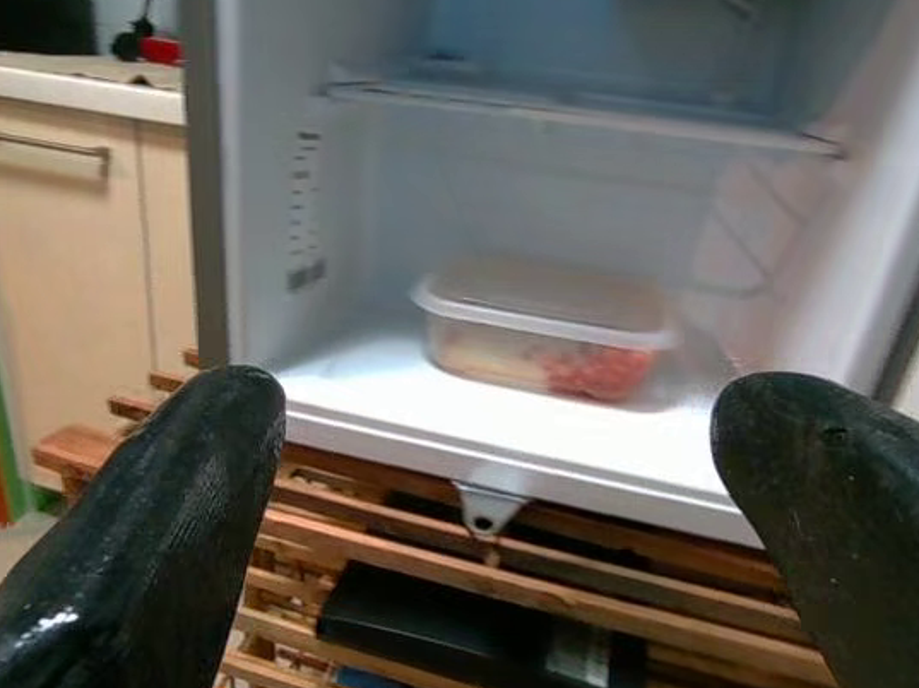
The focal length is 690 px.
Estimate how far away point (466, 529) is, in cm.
41.5
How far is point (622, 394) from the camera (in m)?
0.476
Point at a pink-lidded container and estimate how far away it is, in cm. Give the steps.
Position in the image: (545, 327)
Endpoints: (421, 306), (672, 348)
Apparent span = sqrt((672 - 421)**2 + (348 - 306)**2) = 254 px
Actual span ~ 17.4 cm
Distance from the camera = focal length * actual span / apparent span = 690 * 17.4 / 254 = 47.3 cm
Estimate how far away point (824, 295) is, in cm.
40.9
